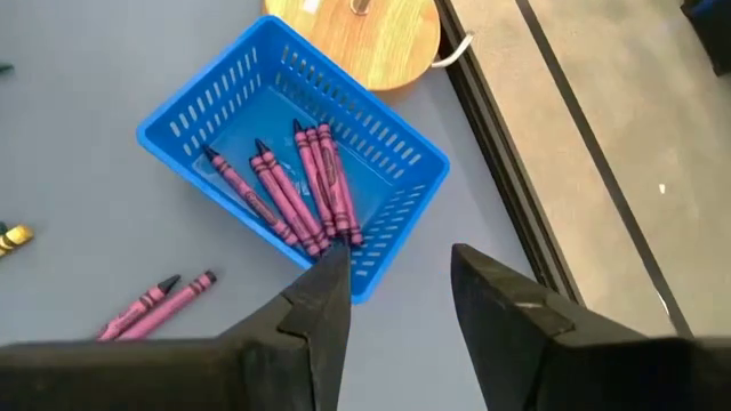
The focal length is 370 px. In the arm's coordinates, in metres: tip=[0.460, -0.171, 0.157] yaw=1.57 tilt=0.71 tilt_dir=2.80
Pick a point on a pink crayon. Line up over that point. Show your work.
Pink crayon: pixel (234, 180)
Going straight down, the gripper lands at: (314, 296)
Error right in the image ≈ -0.058 m
Error up in the image ≈ 0.072 m
Image right, in the arm's axes = (cos(yaw), sin(yaw)) = (cos(1.57), sin(1.57)) = (0.001, 1.000)
Image up, in the arm's axes = (-sin(yaw), cos(yaw)) = (-1.000, 0.001)
Move = error right · image right + error up · image up = -0.058 · (0.001, 1.000) + 0.072 · (-1.000, 0.001) = (-0.072, -0.058) m
New position = tip + move = (0.460, -0.171) + (-0.072, -0.058) = (0.388, -0.229) m
Distance to move = √((-0.072)² + (-0.058)²) = 0.092 m
Lined up to begin with (within 0.02 m)? 0.092 ≥ 0.02, so no
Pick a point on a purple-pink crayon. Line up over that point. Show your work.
Purple-pink crayon: pixel (257, 163)
Going straight down, the gripper lands at: (314, 296)
Error right in the image ≈ -0.045 m
Error up in the image ≈ 0.085 m
Image right, in the arm's axes = (cos(yaw), sin(yaw)) = (cos(1.57), sin(1.57)) = (0.001, 1.000)
Image up, in the arm's axes = (-sin(yaw), cos(yaw)) = (-1.000, 0.001)
Move = error right · image right + error up · image up = -0.045 · (0.001, 1.000) + 0.085 · (-1.000, 0.001) = (-0.085, -0.045) m
New position = tip + move = (0.460, -0.171) + (-0.085, -0.045) = (0.375, -0.216) m
Distance to move = √((-0.085)² + (-0.045)²) = 0.096 m
Lined up to begin with (within 0.02 m)? 0.096 ≥ 0.02, so no
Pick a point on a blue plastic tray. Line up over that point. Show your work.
Blue plastic tray: pixel (270, 83)
Going straight down, the gripper lands at: (314, 296)
Error right in the image ≈ -0.042 m
Error up in the image ≈ 0.150 m
Image right, in the arm's axes = (cos(yaw), sin(yaw)) = (cos(1.57), sin(1.57)) = (0.001, 1.000)
Image up, in the arm's axes = (-sin(yaw), cos(yaw)) = (-1.000, 0.001)
Move = error right · image right + error up · image up = -0.042 · (0.001, 1.000) + 0.150 · (-1.000, 0.001) = (-0.150, -0.042) m
New position = tip + move = (0.460, -0.171) + (-0.150, -0.042) = (0.310, -0.213) m
Distance to move = √((-0.150)² + (-0.042)²) = 0.156 m
Lined up to begin with (within 0.02 m)? 0.156 ≥ 0.02, so no
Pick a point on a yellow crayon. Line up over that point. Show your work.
Yellow crayon: pixel (18, 234)
Going straight down, the gripper lands at: (314, 296)
Error right in the image ≈ -0.169 m
Error up in the image ≈ 0.028 m
Image right, in the arm's axes = (cos(yaw), sin(yaw)) = (cos(1.57), sin(1.57)) = (0.001, 1.000)
Image up, in the arm's axes = (-sin(yaw), cos(yaw)) = (-1.000, 0.001)
Move = error right · image right + error up · image up = -0.169 · (0.001, 1.000) + 0.028 · (-1.000, 0.001) = (-0.028, -0.169) m
New position = tip + move = (0.460, -0.171) + (-0.028, -0.169) = (0.432, -0.340) m
Distance to move = √((-0.028)² + (-0.169)²) = 0.171 m
Lined up to begin with (within 0.02 m)? 0.171 ≥ 0.02, so no
